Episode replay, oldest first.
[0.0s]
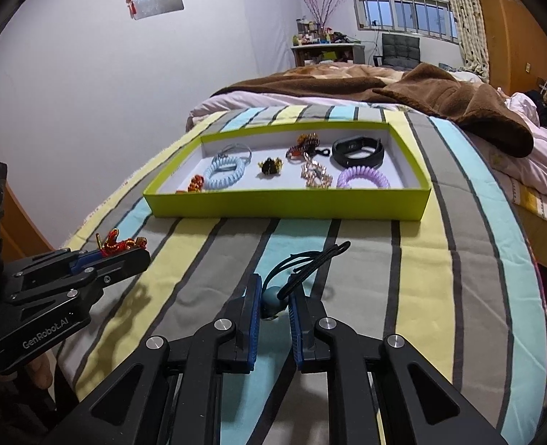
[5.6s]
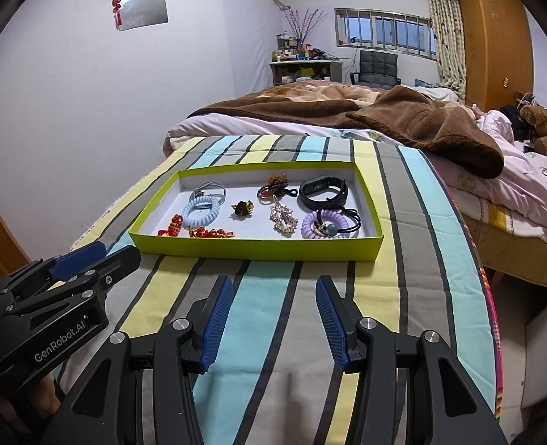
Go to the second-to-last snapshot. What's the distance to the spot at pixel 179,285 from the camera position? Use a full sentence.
Judging by eye, the spot at pixel 179,285 is 16.0 cm from the camera.
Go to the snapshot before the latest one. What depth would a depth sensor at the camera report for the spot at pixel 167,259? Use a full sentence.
The range from the camera to the spot at pixel 167,259 is 18.4 cm.
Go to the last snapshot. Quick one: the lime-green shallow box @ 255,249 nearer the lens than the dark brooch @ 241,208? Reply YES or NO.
YES
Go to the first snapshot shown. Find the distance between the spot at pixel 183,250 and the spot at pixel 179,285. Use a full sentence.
Measured in 3D, the distance from the spot at pixel 183,250 to the spot at pixel 179,285 is 3.8 cm.
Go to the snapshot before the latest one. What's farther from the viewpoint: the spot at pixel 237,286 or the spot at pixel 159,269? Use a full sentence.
Looking at the spot at pixel 237,286 and the spot at pixel 159,269, the one further back is the spot at pixel 159,269.
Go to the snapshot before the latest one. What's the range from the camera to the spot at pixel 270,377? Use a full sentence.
The distance between the lens and the spot at pixel 270,377 is 10.3 cm.
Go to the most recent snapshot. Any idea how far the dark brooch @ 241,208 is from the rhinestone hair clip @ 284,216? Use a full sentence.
Measured in 3D, the distance from the dark brooch @ 241,208 to the rhinestone hair clip @ 284,216 is 5.2 cm.
